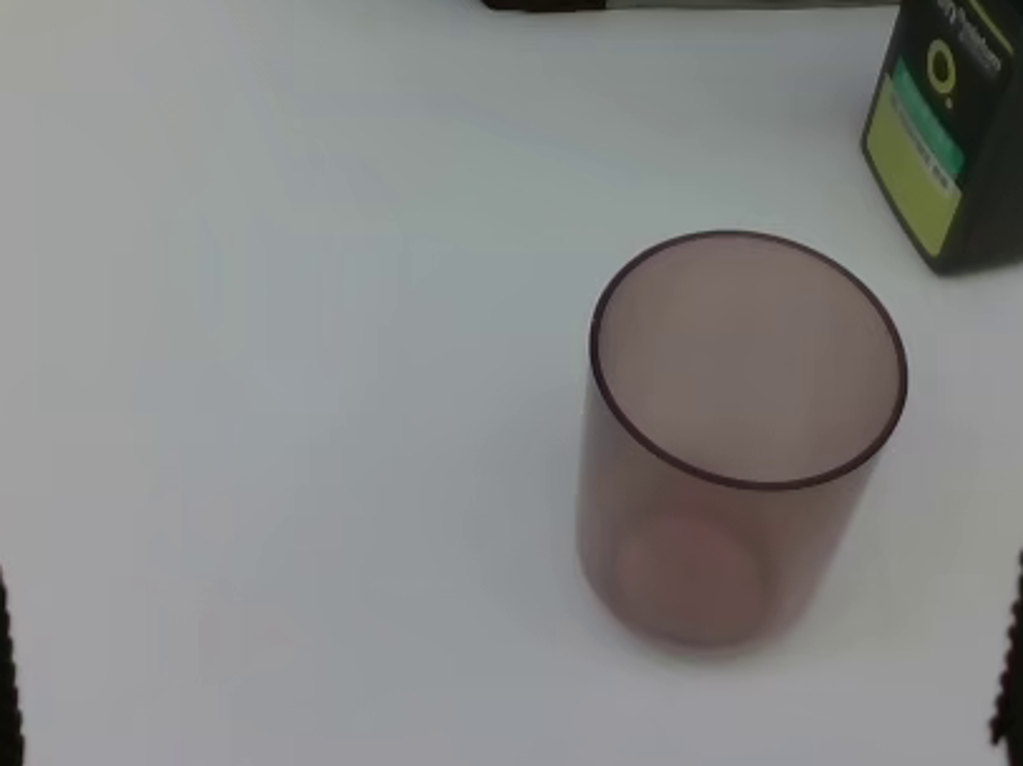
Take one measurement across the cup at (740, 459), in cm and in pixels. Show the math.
True span ≈ 10.3 cm
Edges: (727, 652), (757, 233)
Span in pixels = √((757 − 727)² + (652 − 233)²) = 420 px
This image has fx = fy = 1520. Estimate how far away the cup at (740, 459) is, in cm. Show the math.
Distance = focal length × true span ÷ span in pixels = 1520 × 10.3 ÷ 420 = 37.3 cm
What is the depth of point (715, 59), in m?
0.52
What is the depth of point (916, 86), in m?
0.45
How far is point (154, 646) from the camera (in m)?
0.38
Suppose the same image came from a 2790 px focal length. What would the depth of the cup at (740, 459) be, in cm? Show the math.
Distance = focal length × true span ÷ span in pixels = 2790 × 10.3 ÷ 420 = 68.4 cm
